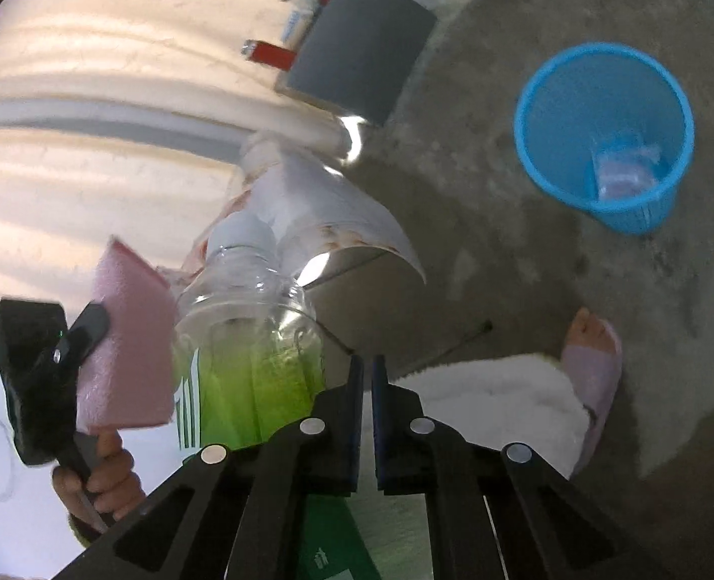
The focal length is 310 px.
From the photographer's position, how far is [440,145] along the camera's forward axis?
73.2 centimetres

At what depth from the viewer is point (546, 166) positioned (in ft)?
0.981

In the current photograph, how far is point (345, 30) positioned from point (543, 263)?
921 millimetres

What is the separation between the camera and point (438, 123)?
2.454 ft

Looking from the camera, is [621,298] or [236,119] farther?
[236,119]

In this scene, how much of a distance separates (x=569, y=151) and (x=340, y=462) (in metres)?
0.473

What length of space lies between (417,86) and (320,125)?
40.9 cm

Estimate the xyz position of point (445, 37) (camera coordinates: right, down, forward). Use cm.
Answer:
(29.3, -85.6, 74.8)

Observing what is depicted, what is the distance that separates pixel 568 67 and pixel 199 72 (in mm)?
1158

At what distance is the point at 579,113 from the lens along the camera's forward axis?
0.299 m

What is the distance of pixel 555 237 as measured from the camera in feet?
1.468

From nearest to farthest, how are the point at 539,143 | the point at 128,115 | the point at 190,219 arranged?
the point at 539,143, the point at 128,115, the point at 190,219

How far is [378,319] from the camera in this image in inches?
33.72

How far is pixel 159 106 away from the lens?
777mm

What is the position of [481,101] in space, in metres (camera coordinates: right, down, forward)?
(0.305, -0.468, 0.614)

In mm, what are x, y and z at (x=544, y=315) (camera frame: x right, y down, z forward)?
(318, 44, 452)

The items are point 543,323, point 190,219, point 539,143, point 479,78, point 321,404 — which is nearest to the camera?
point 321,404

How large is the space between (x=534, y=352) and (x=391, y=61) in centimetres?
99.9

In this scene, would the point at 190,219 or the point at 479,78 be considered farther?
the point at 190,219

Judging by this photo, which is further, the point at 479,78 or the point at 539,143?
the point at 479,78

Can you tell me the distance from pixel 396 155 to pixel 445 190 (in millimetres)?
288

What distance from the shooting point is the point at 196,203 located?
3.530ft

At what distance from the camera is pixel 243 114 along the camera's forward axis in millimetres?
928
